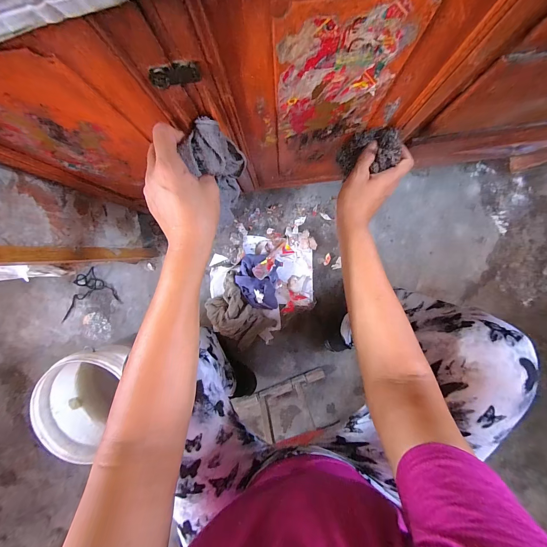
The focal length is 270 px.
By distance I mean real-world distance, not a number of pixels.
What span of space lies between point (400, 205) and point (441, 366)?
56.3 cm

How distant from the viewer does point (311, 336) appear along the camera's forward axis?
823 millimetres

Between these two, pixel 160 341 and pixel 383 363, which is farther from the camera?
pixel 383 363

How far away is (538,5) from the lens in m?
0.207

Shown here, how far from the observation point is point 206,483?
368mm

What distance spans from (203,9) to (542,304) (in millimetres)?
1083

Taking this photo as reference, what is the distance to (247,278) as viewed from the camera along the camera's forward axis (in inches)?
30.26

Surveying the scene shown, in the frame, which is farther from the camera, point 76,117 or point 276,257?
point 276,257

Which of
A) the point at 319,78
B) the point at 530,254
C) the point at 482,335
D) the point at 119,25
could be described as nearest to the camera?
the point at 119,25

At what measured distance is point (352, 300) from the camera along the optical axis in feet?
1.256

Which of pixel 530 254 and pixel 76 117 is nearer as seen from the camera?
pixel 76 117

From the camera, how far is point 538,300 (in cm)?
79.3

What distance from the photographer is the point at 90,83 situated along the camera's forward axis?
0.775 feet

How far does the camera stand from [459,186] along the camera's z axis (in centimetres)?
77.7

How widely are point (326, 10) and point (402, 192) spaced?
0.697 meters

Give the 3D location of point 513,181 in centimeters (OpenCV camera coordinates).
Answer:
(69.5, -26.6, 77.0)

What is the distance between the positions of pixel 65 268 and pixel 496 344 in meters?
0.782

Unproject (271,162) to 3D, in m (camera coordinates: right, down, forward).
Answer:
(-0.003, -0.194, 0.464)

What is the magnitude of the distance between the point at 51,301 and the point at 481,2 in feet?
3.700

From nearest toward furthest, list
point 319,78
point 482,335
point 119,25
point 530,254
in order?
1. point 119,25
2. point 319,78
3. point 482,335
4. point 530,254

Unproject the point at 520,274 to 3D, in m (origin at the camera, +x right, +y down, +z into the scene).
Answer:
(0.729, 0.002, 0.786)

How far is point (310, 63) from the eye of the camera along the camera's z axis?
238 millimetres

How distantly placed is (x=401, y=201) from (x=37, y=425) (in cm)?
109.0
